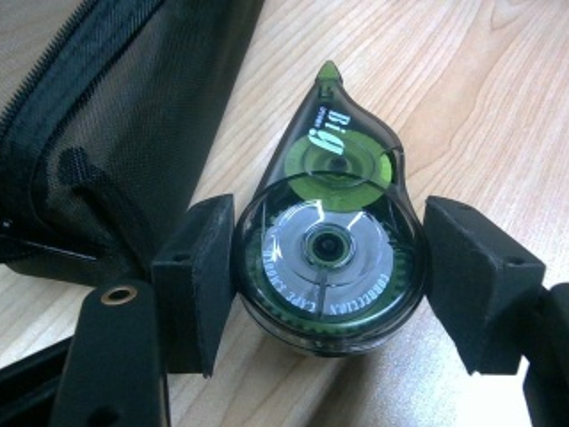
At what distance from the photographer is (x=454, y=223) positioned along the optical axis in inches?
3.41

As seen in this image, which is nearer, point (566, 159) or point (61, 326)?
point (61, 326)

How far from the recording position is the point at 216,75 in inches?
6.18

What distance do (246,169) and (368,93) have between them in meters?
0.073

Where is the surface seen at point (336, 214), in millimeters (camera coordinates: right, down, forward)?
(13, 0, 92)

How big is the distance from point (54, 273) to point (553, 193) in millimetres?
186

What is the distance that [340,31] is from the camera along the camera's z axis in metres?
0.210

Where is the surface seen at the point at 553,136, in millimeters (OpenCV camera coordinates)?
(121, -35, 169)

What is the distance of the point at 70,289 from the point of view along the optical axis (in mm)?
134

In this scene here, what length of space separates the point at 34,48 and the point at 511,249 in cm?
23.9

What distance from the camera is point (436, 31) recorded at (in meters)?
0.210

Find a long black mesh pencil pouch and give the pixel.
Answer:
(66, 114)

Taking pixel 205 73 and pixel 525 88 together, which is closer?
pixel 205 73

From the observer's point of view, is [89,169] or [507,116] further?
[507,116]

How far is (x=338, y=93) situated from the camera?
0.384ft

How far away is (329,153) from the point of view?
0.329 feet

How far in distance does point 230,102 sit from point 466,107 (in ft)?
0.364

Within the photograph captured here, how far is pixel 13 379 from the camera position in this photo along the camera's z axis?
0.063 meters
